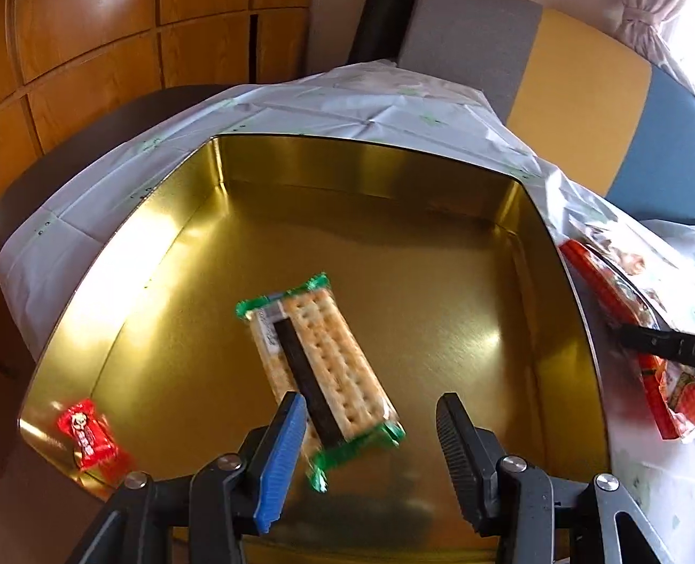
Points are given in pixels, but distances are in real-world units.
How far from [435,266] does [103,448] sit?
0.245 metres

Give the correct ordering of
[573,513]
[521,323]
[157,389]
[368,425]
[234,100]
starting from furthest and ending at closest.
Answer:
[234,100] → [521,323] → [157,389] → [368,425] → [573,513]

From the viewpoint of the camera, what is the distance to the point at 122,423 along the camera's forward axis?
14.0cm

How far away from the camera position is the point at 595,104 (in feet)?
2.090

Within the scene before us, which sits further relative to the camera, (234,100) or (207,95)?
(207,95)

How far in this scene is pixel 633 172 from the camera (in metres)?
0.666

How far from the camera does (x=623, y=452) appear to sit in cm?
13.8

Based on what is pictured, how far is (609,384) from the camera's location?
0.569 ft

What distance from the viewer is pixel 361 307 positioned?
0.673 ft

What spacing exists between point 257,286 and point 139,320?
0.282ft

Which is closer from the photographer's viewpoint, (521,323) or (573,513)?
(573,513)

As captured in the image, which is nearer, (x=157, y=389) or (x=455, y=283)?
(x=157, y=389)

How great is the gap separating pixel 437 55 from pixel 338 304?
954 mm

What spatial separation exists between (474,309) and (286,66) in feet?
4.362

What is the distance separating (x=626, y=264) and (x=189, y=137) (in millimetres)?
531

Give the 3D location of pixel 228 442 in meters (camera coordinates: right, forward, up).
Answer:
(-0.062, 0.143, -0.079)

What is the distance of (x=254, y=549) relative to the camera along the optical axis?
10.7 cm

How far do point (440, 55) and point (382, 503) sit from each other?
106.4 cm

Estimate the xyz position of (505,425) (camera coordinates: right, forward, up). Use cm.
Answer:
(8.8, 15.6, -8.0)

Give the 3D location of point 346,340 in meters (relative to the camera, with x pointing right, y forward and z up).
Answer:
(-0.001, 0.163, -0.029)

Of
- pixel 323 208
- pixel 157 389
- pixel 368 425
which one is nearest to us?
pixel 368 425

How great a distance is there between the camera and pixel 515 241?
247 mm

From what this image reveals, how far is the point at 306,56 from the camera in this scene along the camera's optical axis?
1.200m
